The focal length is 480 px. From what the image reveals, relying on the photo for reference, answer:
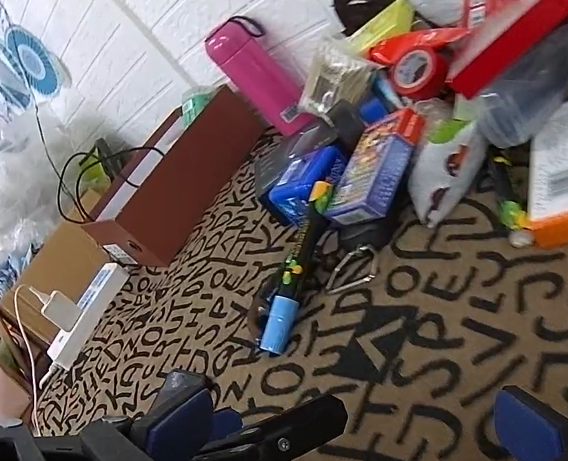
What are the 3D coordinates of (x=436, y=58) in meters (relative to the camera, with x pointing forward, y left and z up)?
(0.362, -0.118, 0.142)

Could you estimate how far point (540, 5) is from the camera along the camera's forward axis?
9.32 inches

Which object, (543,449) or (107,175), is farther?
(107,175)

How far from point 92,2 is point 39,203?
17.95 inches

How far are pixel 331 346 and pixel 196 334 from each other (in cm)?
19.6

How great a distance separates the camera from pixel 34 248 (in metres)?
0.961

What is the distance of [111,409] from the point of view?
489 millimetres

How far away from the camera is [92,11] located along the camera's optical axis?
0.813 meters

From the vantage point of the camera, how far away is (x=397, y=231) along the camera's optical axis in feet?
1.164

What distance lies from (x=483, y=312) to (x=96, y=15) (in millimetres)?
876

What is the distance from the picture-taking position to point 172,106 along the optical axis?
0.923m

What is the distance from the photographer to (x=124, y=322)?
62.7 centimetres

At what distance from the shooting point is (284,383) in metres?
0.323

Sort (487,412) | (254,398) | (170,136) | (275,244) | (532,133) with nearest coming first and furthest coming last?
(487,412)
(532,133)
(254,398)
(275,244)
(170,136)

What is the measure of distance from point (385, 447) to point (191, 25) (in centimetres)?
69.6

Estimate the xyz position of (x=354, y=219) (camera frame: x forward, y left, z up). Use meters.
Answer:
(0.354, -0.052, 0.008)

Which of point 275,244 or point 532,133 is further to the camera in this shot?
point 275,244

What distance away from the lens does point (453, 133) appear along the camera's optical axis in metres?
0.307

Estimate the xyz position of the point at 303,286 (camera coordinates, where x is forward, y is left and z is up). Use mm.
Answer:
(362, -15, -42)

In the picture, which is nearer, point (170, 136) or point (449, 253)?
point (449, 253)

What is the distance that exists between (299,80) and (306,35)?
0.277 ft

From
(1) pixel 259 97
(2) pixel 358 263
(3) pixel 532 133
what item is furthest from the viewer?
(1) pixel 259 97

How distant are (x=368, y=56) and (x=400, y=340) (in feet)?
0.967
